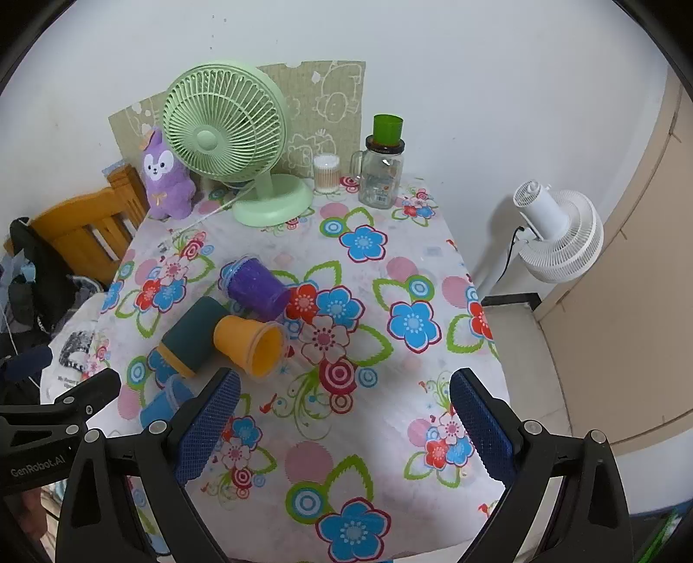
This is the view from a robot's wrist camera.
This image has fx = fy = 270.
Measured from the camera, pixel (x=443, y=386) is 32.6 centimeters away.
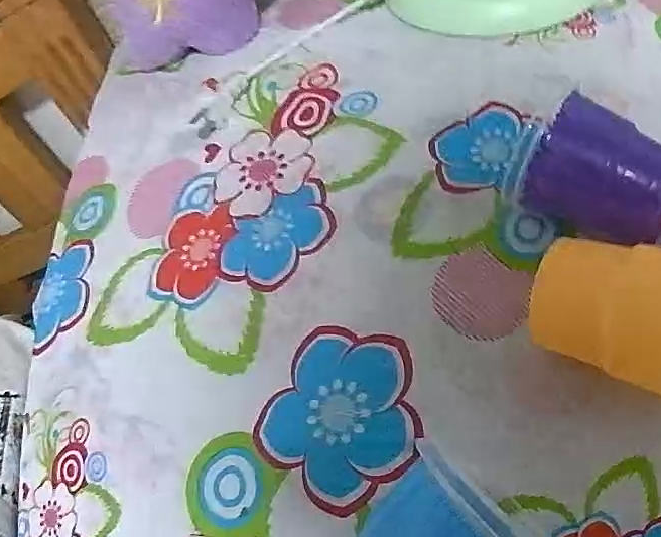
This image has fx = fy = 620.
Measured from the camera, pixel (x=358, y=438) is 29.0 centimeters away.
